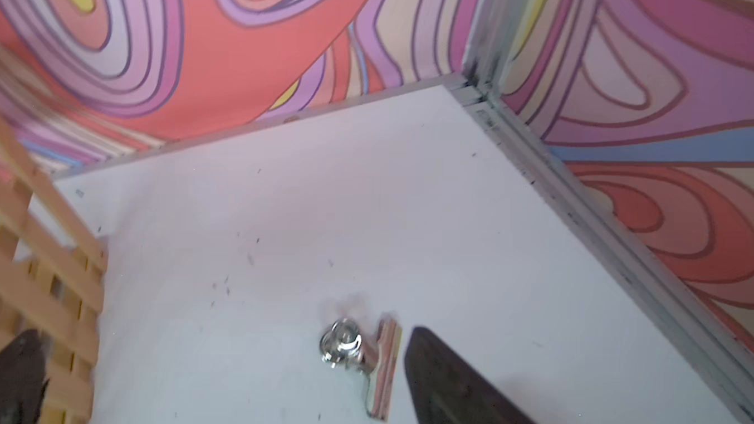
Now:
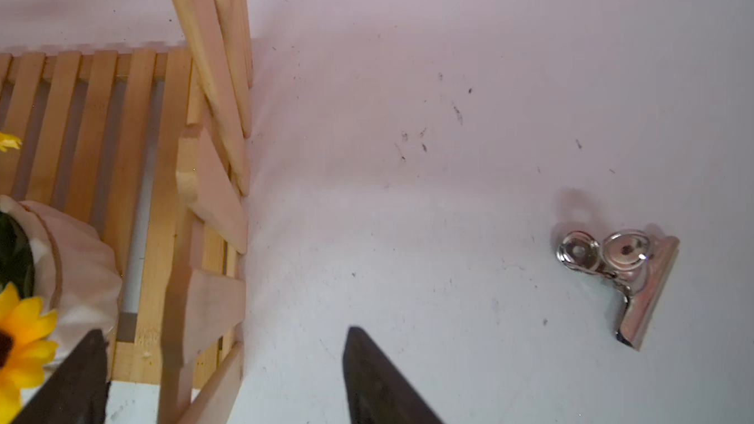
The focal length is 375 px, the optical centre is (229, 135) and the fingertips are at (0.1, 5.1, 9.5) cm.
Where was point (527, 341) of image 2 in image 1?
out of view
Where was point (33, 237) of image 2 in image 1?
out of view
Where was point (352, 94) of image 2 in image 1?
[178, 261]
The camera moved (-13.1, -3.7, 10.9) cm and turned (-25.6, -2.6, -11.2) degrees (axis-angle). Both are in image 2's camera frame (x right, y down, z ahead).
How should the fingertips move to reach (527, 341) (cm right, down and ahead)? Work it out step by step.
Same point in image 1: out of view, so can't triangulate
Depth ~ 21.7 cm
Right of the camera ~ 17.4 cm
Down from the camera ~ 11.2 cm
From the fingertips = (right, down, depth) - fingertips = (17.4, 11.2, 21.7) - (0.1, 5.1, 9.5) = (17.3, 6.1, 12.2) cm
Would closing now pinch that exact spot? no
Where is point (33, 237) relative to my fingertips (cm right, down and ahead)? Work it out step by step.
Same point in image 1: out of view, so can't triangulate
Depth ~ 17.4 cm
Right of the camera ~ -9.1 cm
Down from the camera ~ 4.4 cm
From the fingertips = (right, down, depth) - fingertips = (-9.1, 4.4, 17.4) - (0.1, 5.1, 9.5) = (-9.2, -0.7, 7.9) cm
Would closing now pinch that exact spot? no
